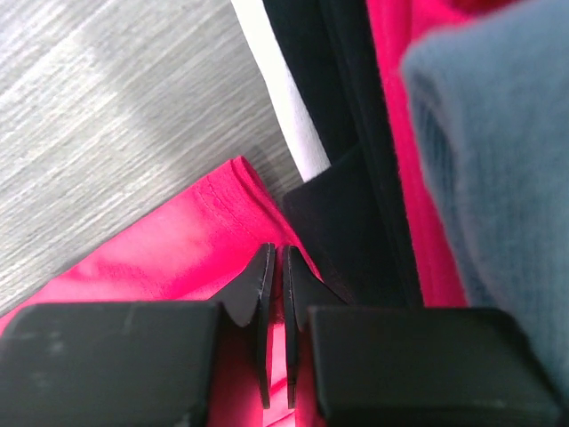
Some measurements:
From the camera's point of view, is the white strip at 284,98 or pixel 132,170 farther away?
That's pixel 132,170.
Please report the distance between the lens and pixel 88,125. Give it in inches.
About 6.6 in.
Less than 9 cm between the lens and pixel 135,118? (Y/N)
N
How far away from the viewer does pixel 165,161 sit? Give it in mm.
Maybe 168 mm.
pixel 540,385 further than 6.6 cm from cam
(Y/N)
N
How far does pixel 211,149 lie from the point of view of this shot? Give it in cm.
Roughly 16.5 cm from the viewpoint.
